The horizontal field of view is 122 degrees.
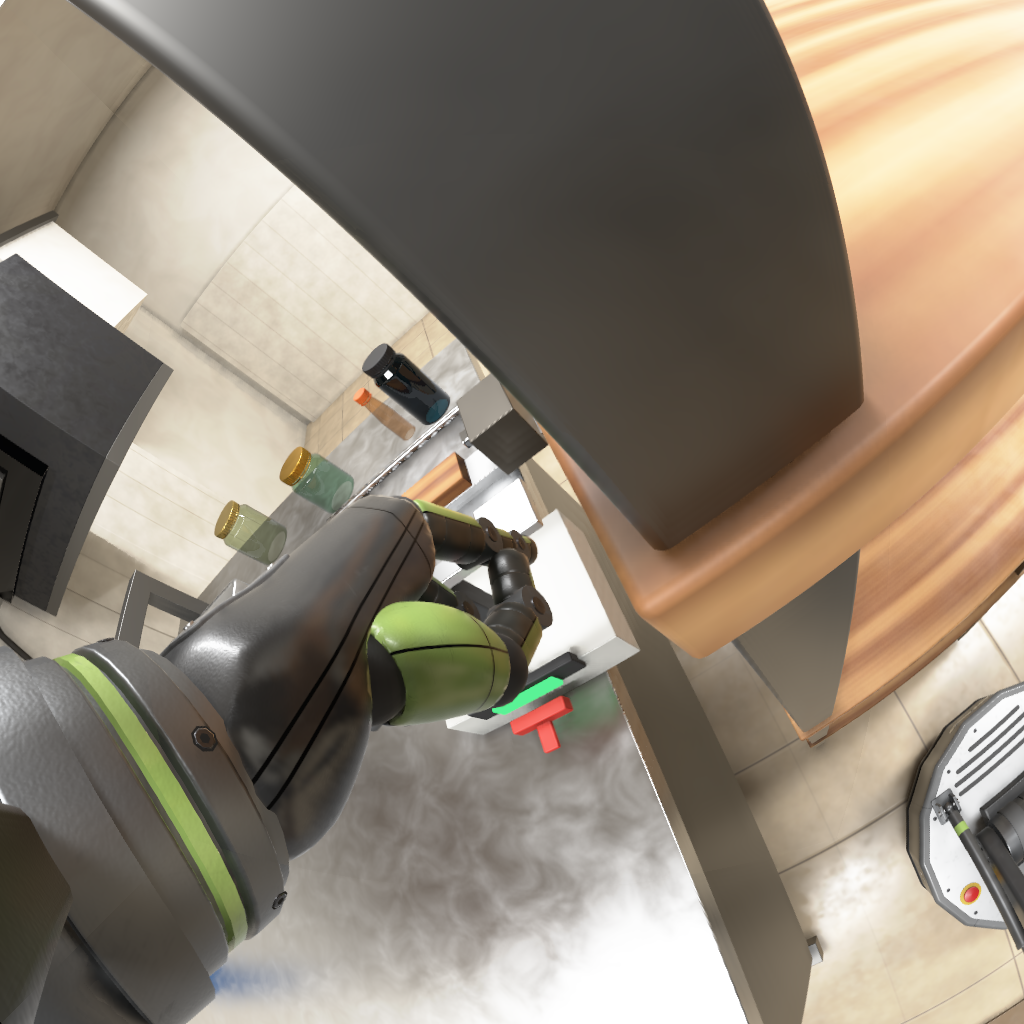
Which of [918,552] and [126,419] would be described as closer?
[918,552]

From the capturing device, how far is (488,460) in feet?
2.21

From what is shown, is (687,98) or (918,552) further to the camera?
(918,552)

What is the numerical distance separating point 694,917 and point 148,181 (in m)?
4.18

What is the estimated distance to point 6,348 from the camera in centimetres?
72.5

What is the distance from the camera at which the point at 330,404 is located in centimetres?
380.4

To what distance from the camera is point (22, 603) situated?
1169mm

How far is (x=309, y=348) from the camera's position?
3.40 m

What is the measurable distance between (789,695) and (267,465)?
359.0 cm

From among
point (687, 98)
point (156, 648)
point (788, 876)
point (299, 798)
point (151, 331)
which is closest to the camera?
point (687, 98)

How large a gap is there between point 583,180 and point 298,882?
0.84 metres

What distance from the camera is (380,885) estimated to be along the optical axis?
1.501ft

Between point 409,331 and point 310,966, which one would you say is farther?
point 409,331

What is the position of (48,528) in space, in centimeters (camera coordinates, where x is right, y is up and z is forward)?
(-143.9, -5.1, 100.0)

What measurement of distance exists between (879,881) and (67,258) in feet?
12.82

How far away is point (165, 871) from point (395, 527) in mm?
96

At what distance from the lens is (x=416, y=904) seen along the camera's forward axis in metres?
0.42

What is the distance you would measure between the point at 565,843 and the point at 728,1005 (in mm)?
226

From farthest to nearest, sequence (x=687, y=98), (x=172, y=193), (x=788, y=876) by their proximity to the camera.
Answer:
(x=172, y=193), (x=788, y=876), (x=687, y=98)

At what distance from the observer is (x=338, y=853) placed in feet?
1.70

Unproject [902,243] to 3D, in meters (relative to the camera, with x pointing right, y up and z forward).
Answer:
(0.054, 0.037, 0.044)

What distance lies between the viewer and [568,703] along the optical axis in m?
0.41

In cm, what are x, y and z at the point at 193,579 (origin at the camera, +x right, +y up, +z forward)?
(-162.7, -34.5, 207.2)
